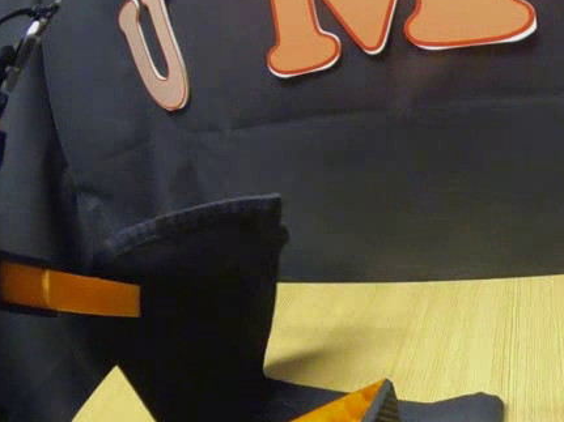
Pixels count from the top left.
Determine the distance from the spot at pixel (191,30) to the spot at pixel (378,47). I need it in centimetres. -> 35.9 cm.
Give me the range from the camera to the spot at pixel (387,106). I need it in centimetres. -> 51.9 cm.
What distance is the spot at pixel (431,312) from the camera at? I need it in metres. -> 0.561 m.
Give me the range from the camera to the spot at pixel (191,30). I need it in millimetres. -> 659 mm.
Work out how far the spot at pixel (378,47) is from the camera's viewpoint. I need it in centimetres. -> 47.8 cm.
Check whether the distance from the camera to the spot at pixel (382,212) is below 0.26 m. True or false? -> False.
